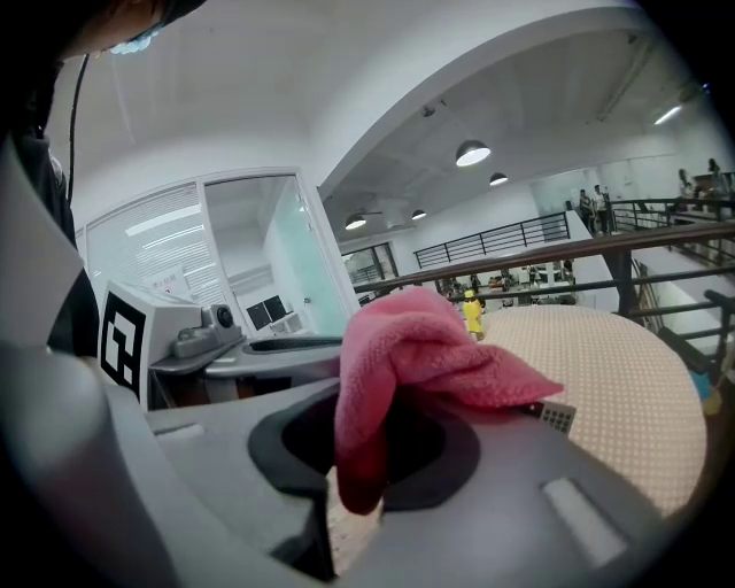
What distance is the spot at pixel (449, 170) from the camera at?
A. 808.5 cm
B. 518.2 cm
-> B
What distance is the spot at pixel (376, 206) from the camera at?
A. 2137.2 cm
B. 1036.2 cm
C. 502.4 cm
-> C
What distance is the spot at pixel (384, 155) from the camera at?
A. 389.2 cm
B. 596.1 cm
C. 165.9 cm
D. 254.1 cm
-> A
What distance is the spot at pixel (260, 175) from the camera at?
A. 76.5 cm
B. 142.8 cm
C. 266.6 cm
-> B
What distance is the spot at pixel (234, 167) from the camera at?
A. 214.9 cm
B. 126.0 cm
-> B
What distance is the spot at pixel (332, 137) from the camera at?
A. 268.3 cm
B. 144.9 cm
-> B
